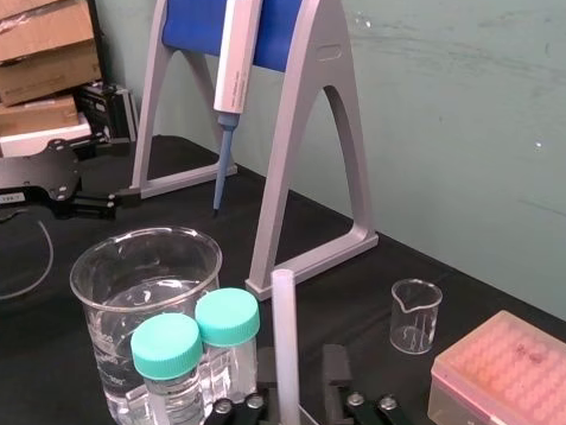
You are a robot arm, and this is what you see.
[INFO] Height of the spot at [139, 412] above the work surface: 51 mm
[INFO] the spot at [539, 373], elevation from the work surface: 51 mm
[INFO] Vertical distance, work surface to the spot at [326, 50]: 223 mm
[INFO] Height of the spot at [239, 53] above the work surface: 216 mm
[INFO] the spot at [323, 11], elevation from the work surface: 253 mm
